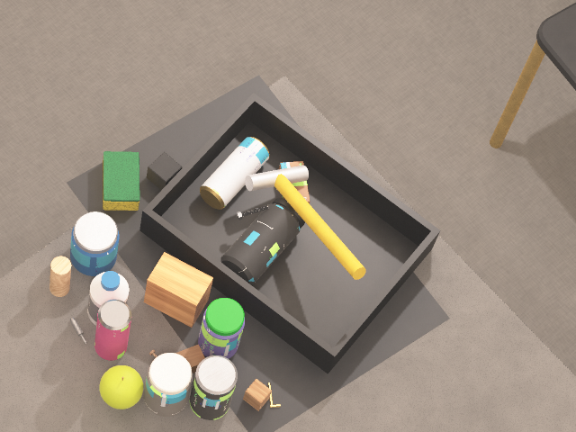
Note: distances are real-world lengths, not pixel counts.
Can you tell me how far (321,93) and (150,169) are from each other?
1075 mm

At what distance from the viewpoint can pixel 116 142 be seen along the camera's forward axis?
4.136m

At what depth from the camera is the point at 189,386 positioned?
302.8 centimetres

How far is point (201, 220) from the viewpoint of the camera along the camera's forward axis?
325.7 centimetres

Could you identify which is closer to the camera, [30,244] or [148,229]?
[148,229]

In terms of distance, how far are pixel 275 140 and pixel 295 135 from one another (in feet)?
0.223

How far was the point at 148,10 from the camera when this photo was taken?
14.093ft

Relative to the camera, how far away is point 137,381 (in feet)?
10.023

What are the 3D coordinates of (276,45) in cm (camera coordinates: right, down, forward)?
(-2.5, -38.1, 429.8)

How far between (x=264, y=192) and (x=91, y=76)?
1.019m

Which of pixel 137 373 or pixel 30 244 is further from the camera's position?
pixel 30 244

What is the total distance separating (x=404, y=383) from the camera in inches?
125.04

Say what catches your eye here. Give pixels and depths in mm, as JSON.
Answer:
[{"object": "cylinder", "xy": [60, 276], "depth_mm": 3093}, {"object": "hammer", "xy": [306, 211], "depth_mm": 3166}]

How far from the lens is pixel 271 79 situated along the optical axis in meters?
4.257

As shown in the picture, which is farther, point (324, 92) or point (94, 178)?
point (324, 92)

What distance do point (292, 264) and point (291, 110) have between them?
300mm

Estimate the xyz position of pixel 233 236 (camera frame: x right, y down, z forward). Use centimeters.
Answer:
(-9.2, 3.4, 325.2)

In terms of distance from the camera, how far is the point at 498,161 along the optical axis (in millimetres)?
4239
